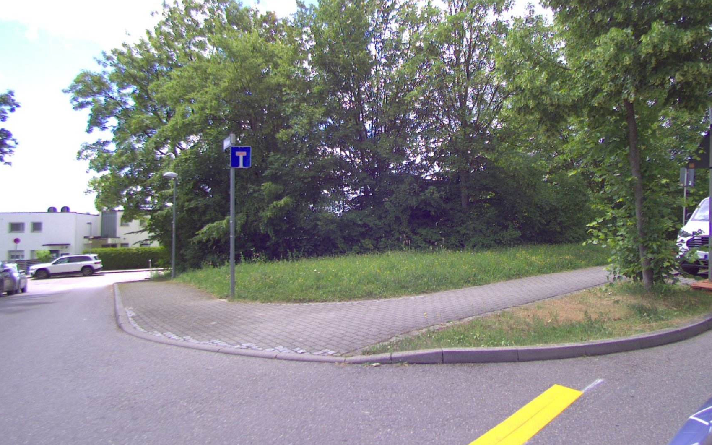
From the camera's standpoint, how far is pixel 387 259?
1075 cm

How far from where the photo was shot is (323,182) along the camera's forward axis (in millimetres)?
17291

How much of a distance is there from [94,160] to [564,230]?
24124 millimetres

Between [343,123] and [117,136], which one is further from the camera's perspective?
[117,136]

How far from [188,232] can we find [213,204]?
10.5 feet

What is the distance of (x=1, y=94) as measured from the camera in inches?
696

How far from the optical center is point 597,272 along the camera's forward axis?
9.73 meters

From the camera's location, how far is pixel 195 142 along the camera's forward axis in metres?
17.2

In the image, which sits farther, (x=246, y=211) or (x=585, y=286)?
(x=246, y=211)

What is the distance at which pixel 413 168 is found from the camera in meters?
19.1

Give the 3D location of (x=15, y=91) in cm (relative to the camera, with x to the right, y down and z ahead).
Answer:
(-1435, -533, 1788)

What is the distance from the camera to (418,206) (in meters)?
18.8

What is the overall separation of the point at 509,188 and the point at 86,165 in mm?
22015

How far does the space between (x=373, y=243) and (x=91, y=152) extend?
628 inches

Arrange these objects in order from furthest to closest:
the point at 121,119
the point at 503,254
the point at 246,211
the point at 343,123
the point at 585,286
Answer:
the point at 121,119 > the point at 343,123 > the point at 246,211 > the point at 503,254 > the point at 585,286

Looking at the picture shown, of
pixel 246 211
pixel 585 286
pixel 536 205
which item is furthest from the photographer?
pixel 536 205

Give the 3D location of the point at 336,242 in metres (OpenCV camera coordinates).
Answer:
(-0.80, 0.78, 17.01)

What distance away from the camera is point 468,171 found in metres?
17.3

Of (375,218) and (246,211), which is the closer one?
(246,211)

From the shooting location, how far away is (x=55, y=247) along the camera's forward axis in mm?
41883

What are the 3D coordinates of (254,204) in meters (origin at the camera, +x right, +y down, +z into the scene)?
(-3.92, -0.66, 16.24)

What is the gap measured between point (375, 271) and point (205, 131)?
11680mm

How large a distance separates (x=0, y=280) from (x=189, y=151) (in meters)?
7.99
